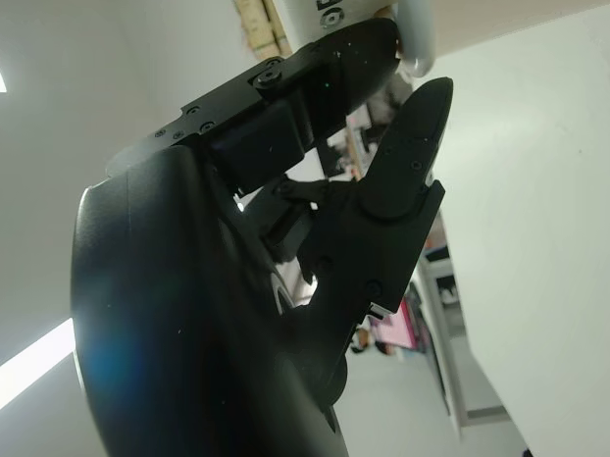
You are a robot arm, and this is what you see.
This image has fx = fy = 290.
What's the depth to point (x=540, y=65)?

The camera is 0.227 metres from point (x=540, y=65).

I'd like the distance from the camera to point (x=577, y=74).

Point (x=577, y=74) sits about 0.197 metres away.

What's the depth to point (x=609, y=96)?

It's about 0.178 metres away.

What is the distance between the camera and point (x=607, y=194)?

Estimated at 0.206 metres.

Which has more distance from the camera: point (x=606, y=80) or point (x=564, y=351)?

It's point (x=564, y=351).

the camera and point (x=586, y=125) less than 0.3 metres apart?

Yes.

